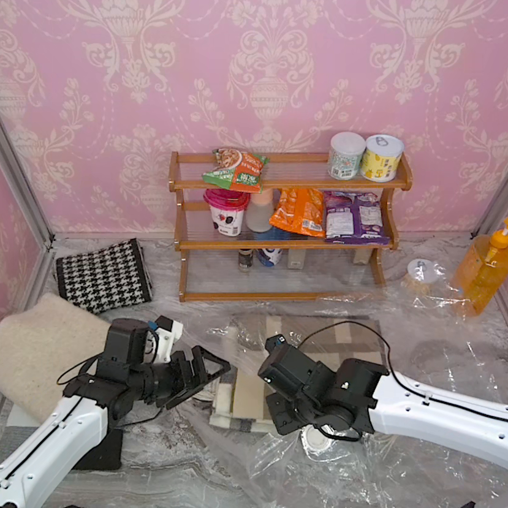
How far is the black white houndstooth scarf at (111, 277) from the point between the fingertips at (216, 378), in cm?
41.8
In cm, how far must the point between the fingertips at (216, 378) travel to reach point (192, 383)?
10.0
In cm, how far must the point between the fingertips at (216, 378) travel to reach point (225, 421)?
12.0
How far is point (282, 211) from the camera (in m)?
1.007
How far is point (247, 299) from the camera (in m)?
1.105
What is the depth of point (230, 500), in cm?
81.6
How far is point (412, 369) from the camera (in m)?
0.981
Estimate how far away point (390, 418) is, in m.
0.522
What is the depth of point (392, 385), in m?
0.544
